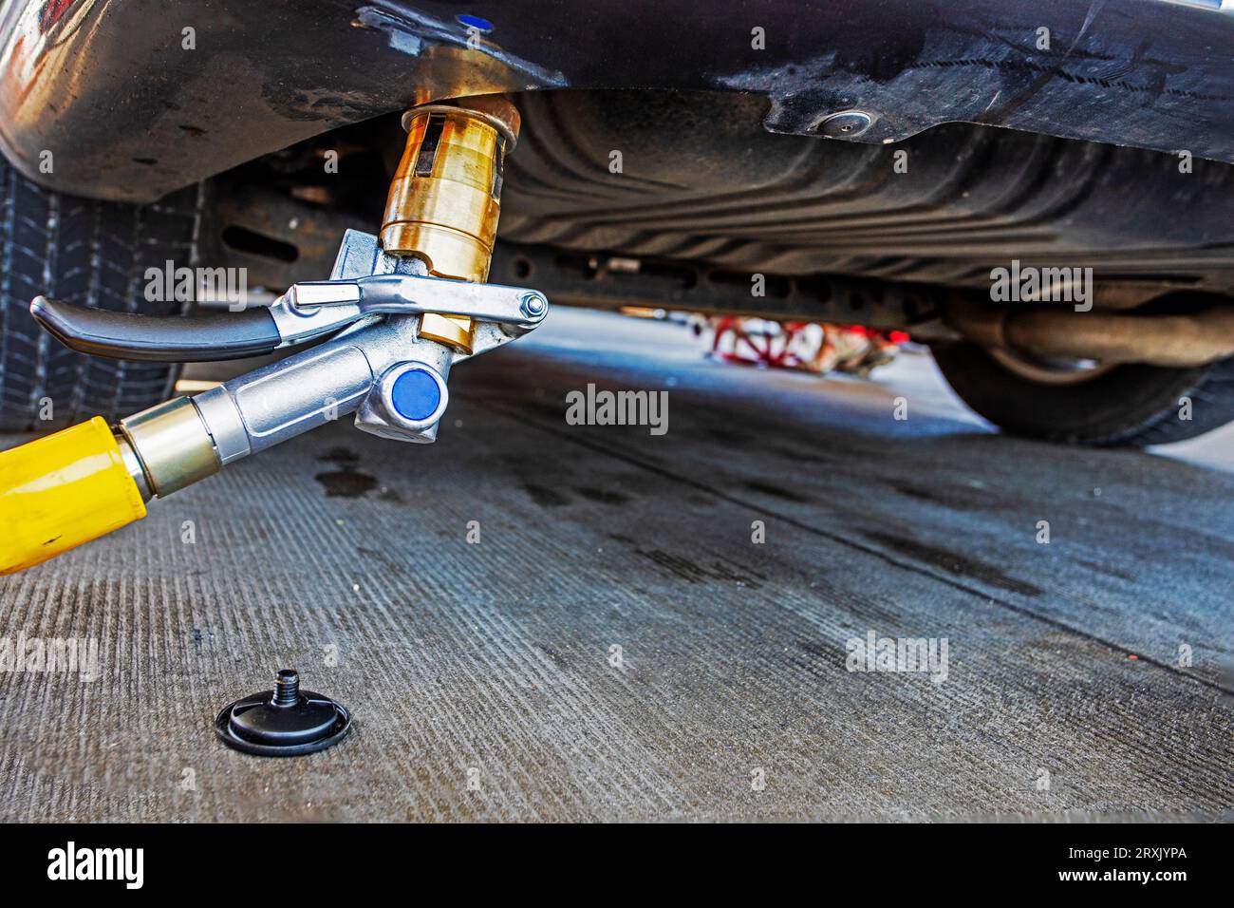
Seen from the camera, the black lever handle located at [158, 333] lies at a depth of 71.7 cm.
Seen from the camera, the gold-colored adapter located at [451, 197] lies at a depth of 75.4 cm.
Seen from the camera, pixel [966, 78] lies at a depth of 74.2 cm.
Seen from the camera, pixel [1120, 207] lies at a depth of 100.5 cm.
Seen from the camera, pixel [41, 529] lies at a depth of 69.2 cm.
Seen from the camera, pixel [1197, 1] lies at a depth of 71.3 cm.
